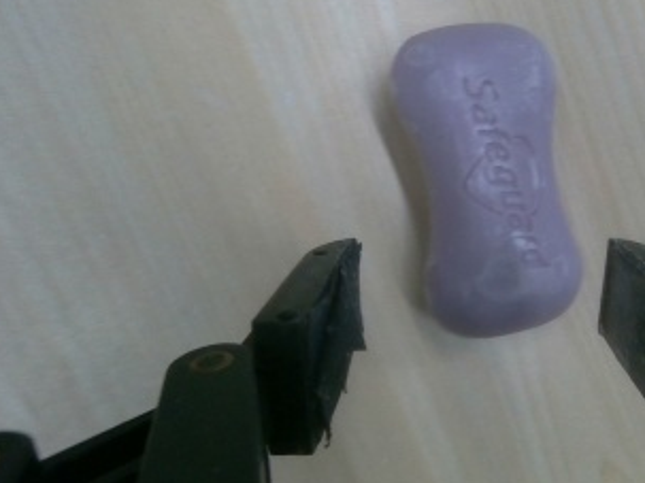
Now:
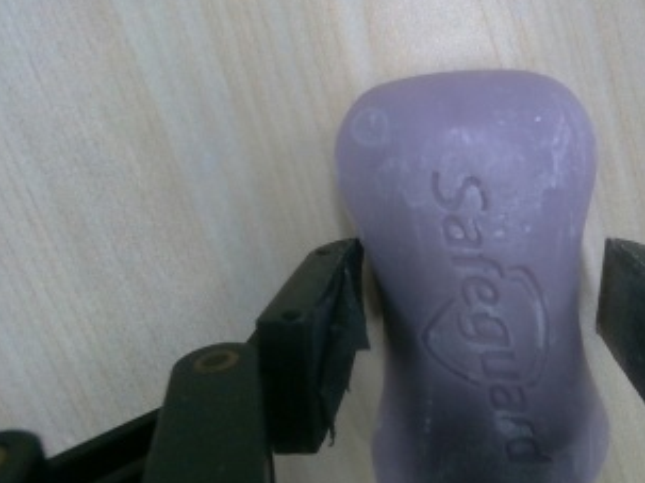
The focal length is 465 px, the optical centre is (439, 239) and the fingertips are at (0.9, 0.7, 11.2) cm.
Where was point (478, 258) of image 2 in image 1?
[494, 131]
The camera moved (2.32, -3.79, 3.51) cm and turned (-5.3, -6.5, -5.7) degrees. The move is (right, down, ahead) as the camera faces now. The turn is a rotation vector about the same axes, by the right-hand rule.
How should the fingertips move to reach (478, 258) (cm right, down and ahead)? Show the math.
In image 1: (494, 131)
Lens distortion: small
With the camera's turn undone = (494, 131) rotated by (5.3, 6.5, 5.7) degrees = (564, 91)
Parallax in y = 91 - 258 = -167 px
Pixels from centre = 91 - 239 = -148 px
Depth = (focal length * move down - pixels from centre * move ahead) / parallax = (465 * (-3.79) - (-148) * 3.51) / (-167) = (-1762.35 - (-519.48)) / (-167) = -1242.87 / (-167) = 7.4 cm
Right of the camera = (x - centre x) * depth / focal length = (478 - 439) * 7.4 / 465 = 0.6 cm
Down from the camera = (y - centre y) * depth / focal length = (258 - 239) * 7.4 / 465 = 0.3 cm
Offset = (right, down, depth) - fingertips = (0.6, 0.3, 7.4) - (0.9, 0.7, 11.2) = (-0.3, -0.4, -3.8) cm
Between the fingers? maybe
